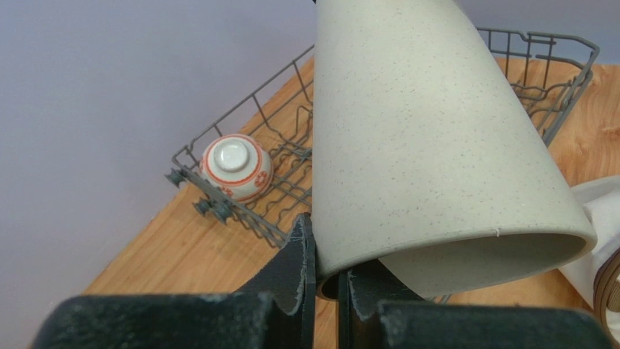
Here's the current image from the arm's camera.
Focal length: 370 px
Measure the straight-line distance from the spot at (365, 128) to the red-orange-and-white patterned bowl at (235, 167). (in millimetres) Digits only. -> 442
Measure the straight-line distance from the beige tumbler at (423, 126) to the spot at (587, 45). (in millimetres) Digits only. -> 516
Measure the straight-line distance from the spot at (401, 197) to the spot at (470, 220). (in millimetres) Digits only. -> 17
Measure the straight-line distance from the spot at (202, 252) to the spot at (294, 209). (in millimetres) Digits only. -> 146
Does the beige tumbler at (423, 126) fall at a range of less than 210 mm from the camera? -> Yes.
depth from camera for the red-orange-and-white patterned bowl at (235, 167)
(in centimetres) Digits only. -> 53.3
